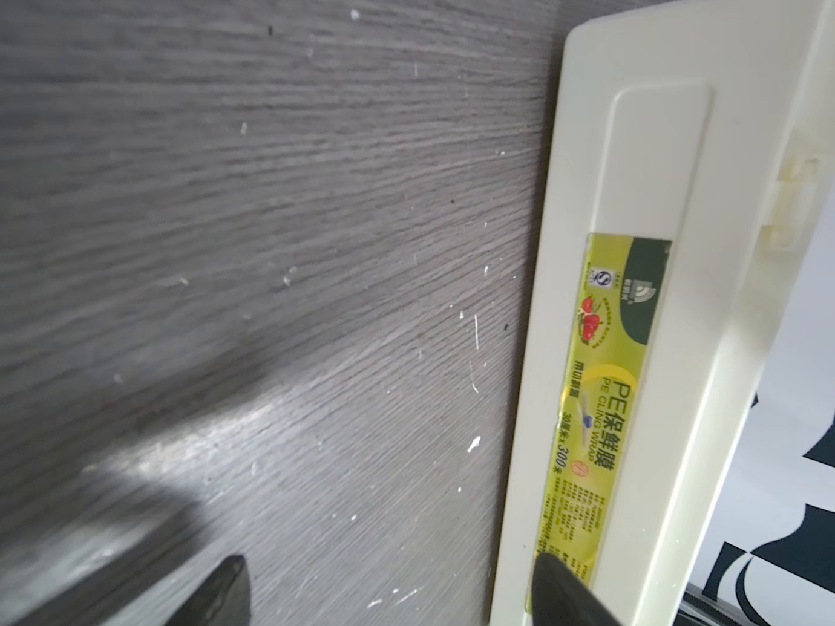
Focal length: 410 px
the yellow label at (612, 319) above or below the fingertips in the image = above
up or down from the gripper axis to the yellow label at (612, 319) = up
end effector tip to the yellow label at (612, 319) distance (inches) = 5
